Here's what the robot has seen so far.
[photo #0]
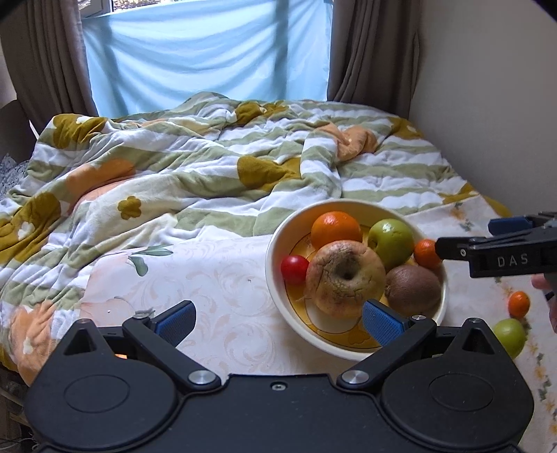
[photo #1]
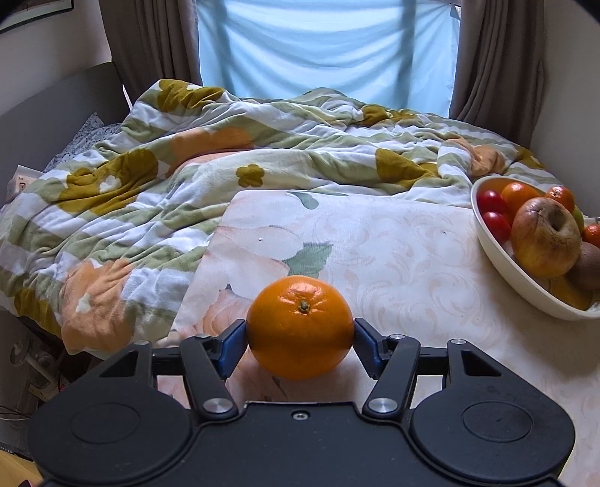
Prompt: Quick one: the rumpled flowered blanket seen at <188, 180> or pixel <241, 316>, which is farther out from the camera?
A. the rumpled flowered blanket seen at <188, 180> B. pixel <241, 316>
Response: A

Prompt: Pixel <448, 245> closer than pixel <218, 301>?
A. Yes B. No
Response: B

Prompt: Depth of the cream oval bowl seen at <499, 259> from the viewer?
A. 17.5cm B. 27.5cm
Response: A

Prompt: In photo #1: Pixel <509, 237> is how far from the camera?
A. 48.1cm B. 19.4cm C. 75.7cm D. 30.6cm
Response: B

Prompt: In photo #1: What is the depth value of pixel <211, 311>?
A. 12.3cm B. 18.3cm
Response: B

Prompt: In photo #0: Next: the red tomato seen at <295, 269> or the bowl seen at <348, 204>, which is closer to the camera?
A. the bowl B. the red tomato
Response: B

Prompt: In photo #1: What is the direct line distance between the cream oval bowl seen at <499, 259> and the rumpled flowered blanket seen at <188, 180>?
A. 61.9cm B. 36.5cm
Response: A

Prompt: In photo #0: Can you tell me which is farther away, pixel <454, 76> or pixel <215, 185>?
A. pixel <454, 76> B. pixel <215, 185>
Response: A

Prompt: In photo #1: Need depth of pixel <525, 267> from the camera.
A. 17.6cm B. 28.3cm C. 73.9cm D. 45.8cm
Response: A

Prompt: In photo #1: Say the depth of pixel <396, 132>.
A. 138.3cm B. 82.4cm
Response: B

